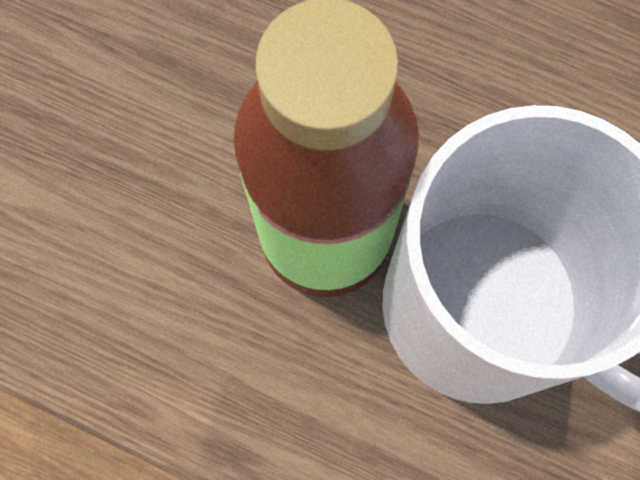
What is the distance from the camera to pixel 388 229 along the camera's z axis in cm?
25.8

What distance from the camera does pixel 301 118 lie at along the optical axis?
0.18 meters

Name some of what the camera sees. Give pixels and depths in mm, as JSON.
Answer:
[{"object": "bottle", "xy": [326, 146], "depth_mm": 192}]

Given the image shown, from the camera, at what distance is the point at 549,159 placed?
0.848 feet

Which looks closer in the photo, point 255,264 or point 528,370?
point 528,370

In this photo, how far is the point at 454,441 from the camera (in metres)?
0.31

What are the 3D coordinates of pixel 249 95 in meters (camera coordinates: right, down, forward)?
(-0.018, -0.037, 0.223)

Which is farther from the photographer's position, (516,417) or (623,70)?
(623,70)

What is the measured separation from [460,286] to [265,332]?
0.07 metres

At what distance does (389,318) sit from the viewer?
0.975ft

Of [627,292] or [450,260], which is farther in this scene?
[450,260]

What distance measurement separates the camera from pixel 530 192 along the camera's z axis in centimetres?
28.8

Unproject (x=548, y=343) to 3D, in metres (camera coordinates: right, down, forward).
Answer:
(0.081, 0.037, 0.310)

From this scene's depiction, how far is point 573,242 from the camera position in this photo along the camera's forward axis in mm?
297

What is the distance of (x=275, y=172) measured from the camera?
0.21m

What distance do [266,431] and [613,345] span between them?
12.8 cm

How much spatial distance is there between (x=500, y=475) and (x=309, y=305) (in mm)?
89

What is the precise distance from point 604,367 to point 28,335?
0.20 metres
